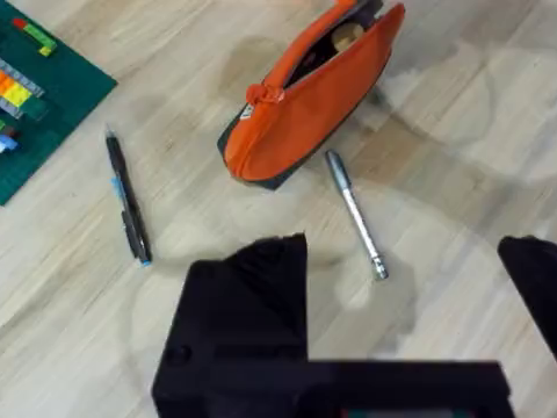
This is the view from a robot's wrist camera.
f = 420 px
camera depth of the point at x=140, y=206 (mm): 422
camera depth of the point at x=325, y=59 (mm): 382
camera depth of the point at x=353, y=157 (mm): 443
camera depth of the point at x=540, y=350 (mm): 415
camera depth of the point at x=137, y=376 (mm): 392
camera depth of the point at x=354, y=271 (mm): 421
